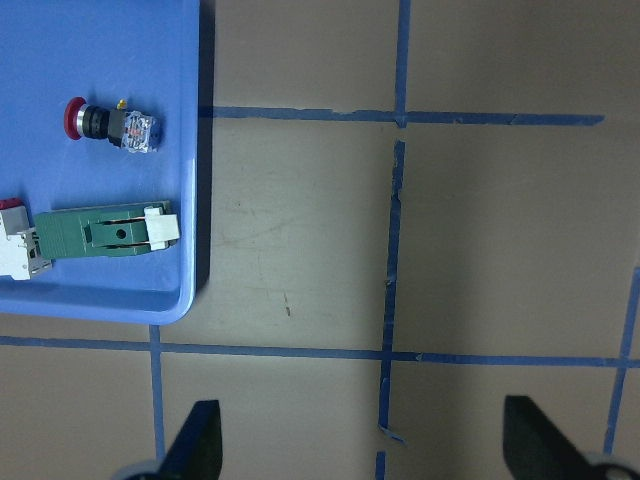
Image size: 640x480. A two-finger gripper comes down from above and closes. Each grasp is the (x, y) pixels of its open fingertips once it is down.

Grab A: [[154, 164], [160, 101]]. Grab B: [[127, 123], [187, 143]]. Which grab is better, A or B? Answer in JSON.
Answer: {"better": "A", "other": "finger_hits_object"}

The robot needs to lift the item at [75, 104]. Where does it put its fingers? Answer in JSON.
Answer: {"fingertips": [[116, 156], [123, 98]]}

